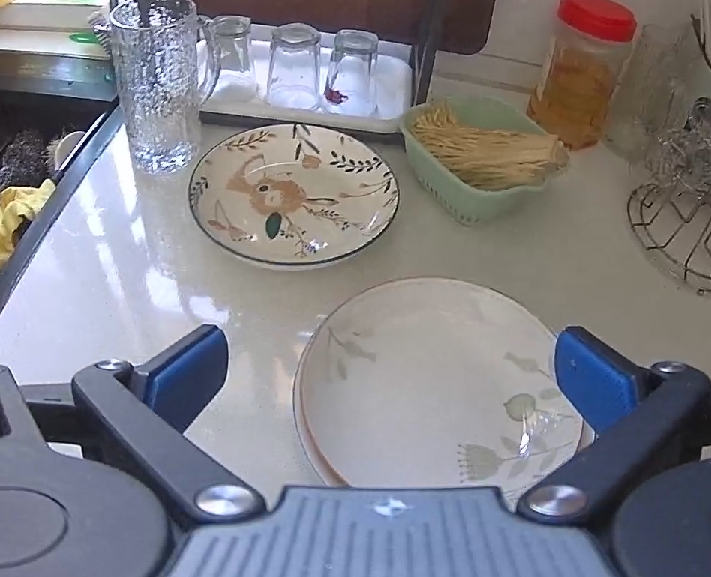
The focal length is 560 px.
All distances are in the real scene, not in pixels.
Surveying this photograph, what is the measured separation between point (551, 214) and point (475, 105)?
13.8 centimetres

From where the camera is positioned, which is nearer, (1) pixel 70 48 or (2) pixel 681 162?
(2) pixel 681 162

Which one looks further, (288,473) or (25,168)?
(25,168)

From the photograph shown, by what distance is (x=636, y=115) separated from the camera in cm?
58.0

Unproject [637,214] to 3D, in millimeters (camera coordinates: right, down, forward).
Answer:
(302, -72, 547)

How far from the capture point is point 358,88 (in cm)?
58.5

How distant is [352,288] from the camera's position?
1.496 ft

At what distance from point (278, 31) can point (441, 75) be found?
23.8cm

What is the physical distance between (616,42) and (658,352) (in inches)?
13.09

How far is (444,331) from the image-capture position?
0.407 metres

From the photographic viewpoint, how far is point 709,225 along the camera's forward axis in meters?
0.547

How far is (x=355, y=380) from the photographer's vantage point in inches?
14.93

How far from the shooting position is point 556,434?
350mm

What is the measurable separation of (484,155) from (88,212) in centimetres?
36.8

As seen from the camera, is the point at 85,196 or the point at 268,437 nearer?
the point at 268,437

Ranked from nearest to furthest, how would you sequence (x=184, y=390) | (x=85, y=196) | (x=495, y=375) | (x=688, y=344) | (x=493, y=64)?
(x=184, y=390) < (x=495, y=375) < (x=688, y=344) < (x=85, y=196) < (x=493, y=64)

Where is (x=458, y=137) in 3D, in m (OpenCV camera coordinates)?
(0.095, -0.139, 0.503)

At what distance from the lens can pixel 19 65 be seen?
0.630 meters

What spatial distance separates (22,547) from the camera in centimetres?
4.9

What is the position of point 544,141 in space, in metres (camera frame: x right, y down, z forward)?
(0.164, -0.125, 0.455)

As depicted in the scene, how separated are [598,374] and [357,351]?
27.9 centimetres

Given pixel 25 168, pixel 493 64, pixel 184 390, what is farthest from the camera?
pixel 493 64

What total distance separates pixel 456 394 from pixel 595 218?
281 mm
